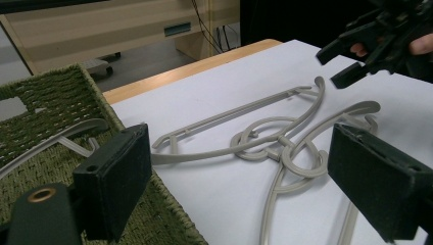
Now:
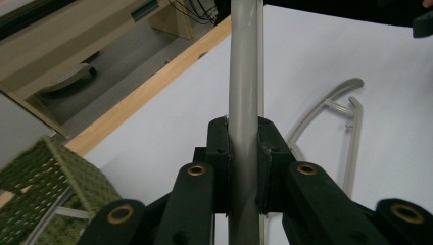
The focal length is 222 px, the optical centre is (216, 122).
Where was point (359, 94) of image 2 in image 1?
[375, 117]
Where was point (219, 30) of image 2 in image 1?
[248, 48]
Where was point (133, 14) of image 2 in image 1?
[166, 29]
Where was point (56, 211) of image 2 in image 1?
[60, 140]
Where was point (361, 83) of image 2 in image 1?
[377, 108]
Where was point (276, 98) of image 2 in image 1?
[295, 105]
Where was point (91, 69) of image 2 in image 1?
[109, 68]
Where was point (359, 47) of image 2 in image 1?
[376, 84]
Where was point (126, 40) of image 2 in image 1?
[149, 53]
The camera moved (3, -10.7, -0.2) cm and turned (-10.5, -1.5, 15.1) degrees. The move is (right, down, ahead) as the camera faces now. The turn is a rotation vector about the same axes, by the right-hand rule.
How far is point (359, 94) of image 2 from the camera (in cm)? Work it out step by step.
Match in image 1: (375, 117)
Lens distortion: small
Corrected for the turn = (375, 117) rotated by (10.5, 1.5, -15.1) degrees = (378, 31)
Disparity in y = 31 - 94 = -63 px
Pixels from centre = 31 - 122 = -91 px
Depth = (focal length × move down - pixels from centre × move ahead) / disparity = (222 × (-10.7) - (-91) × (-0.2)) / (-63) = (-2375.4 - 18.2) / (-63) = -2393.6 / (-63) = 38.0 cm
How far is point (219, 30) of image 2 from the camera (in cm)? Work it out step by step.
Match in image 1: (248, 48)
Lens distortion: small
Corrected for the turn = (248, 48) rotated by (10.5, 1.5, -15.1) degrees = (229, -8)
Disparity in y = -8 - 30 = -38 px
Pixels from centre = -8 - 122 = -130 px
Depth = (focal length × move down - pixels from centre × move ahead) / disparity = (222 × (-10.7) - (-130) × (-0.2)) / (-38) = (-2375.4 - 26) / (-38) = -2401.4 / (-38) = 63.2 cm
